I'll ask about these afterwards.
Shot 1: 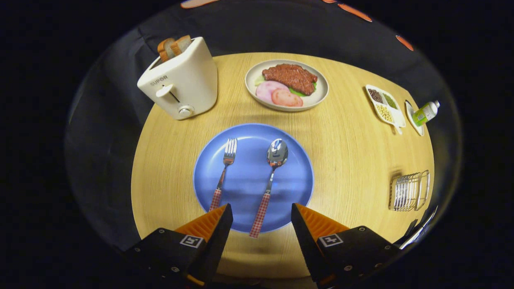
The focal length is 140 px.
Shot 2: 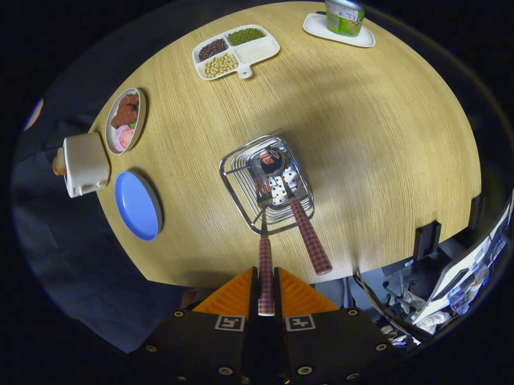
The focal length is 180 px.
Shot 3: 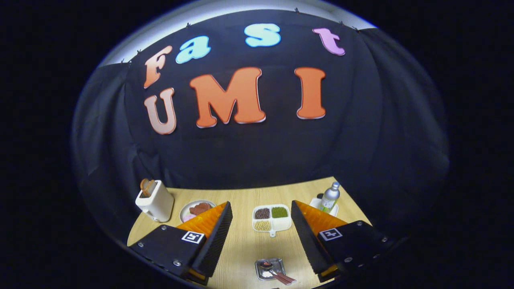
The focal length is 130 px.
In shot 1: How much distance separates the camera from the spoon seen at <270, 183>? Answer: Approximately 223 mm.
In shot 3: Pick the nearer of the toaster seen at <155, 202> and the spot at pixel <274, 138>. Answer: The toaster seen at <155, 202>, it seems.
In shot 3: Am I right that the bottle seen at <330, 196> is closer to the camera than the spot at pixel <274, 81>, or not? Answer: Yes
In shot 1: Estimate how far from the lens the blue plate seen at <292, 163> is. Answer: 233 mm or so.
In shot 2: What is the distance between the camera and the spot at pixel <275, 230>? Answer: Its depth is about 276 mm.
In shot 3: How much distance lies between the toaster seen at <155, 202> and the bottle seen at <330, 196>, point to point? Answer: It comes to 687 mm.
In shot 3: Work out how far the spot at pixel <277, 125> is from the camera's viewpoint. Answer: 639 mm.
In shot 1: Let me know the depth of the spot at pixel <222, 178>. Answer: Estimated at 234 mm.
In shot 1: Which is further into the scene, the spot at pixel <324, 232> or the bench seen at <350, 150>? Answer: The bench seen at <350, 150> is the farther one.
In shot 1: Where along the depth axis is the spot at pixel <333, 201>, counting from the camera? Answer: Close to 207 mm.
